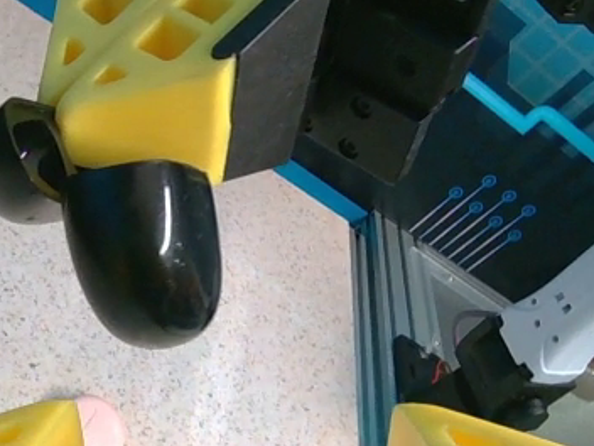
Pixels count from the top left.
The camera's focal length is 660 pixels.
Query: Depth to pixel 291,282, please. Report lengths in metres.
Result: 0.673
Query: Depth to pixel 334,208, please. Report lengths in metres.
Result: 0.854
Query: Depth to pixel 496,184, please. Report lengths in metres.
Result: 0.867
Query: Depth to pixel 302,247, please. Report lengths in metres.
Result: 0.727
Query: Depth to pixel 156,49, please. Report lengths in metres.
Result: 0.138
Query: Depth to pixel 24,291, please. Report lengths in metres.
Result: 0.454
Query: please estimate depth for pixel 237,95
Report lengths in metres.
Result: 0.137
